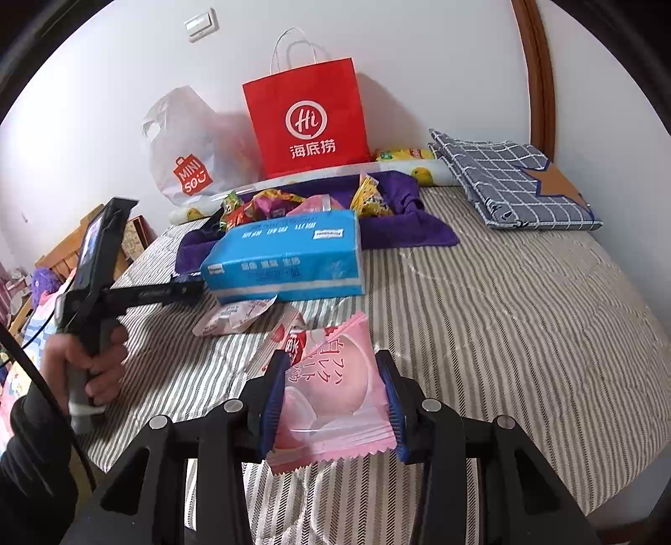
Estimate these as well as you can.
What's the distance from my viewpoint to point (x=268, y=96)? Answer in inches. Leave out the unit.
15.7

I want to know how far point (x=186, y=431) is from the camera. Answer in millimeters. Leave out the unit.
63

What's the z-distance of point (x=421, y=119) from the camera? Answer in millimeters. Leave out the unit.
484

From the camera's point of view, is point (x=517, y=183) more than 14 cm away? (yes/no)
Yes

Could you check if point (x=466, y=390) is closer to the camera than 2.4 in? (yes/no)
No

